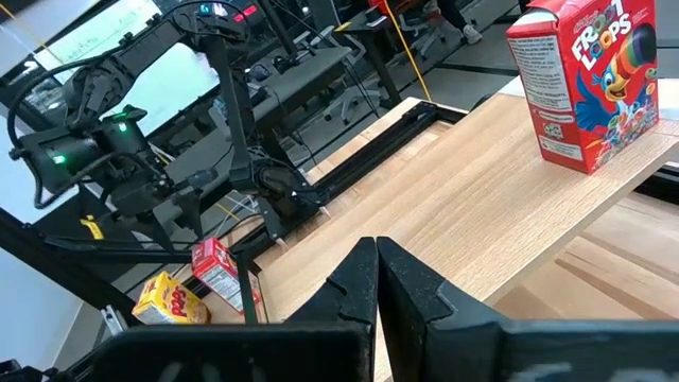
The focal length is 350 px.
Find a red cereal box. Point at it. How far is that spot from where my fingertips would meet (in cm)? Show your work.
Where the fingertips would meet: pixel (379, 249), depth ~ 10.9 cm
Red cereal box: pixel (580, 40), depth ~ 21.0 cm
Forward = object depth - fingertip depth = 21.0 - 10.9 = 10.1 cm
Right of the fingertips ~ 13.4 cm
Down from the fingertips ~ -11.1 cm
Distance = sqrt(forward**2 + right**2 + down**2) = sqrt(10.1**2 + 13.4**2 + (-11.1)**2) = 20.1 cm
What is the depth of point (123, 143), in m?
0.467
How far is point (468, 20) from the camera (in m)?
3.226
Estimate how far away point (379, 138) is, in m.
0.780
